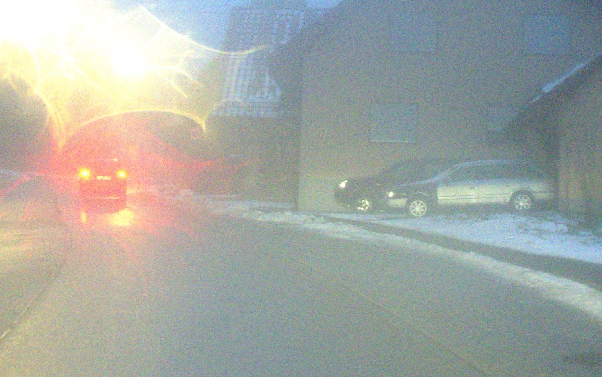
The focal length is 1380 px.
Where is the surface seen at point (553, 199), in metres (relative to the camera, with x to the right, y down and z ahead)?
(6.51, 0.28, 35.69)

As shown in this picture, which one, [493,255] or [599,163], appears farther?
[599,163]

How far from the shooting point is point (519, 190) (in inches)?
1407

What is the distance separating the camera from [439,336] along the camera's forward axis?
12676 millimetres

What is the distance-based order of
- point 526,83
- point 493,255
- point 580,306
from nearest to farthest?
point 580,306, point 493,255, point 526,83

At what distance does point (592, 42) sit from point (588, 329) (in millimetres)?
28632

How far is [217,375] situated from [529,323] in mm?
5026

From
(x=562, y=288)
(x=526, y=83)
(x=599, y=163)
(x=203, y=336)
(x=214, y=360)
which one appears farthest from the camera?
(x=526, y=83)

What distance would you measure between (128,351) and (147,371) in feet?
3.50

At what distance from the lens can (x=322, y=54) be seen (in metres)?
41.6

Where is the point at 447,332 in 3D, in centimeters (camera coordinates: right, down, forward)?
(139, 135, 1307)

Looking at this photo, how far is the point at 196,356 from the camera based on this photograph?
11173 millimetres

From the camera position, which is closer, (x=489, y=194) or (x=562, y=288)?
(x=562, y=288)

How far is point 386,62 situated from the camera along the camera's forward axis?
4158 cm

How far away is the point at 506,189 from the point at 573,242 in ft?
34.7

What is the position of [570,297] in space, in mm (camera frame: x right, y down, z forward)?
(3292, 1322, 16918)

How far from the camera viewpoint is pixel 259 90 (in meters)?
49.5

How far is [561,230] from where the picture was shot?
2880 cm

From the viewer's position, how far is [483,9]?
41.4 m

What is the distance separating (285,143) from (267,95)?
2.20m

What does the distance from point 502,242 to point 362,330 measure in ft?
45.1

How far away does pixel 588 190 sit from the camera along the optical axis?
3505 cm

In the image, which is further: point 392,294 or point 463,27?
point 463,27
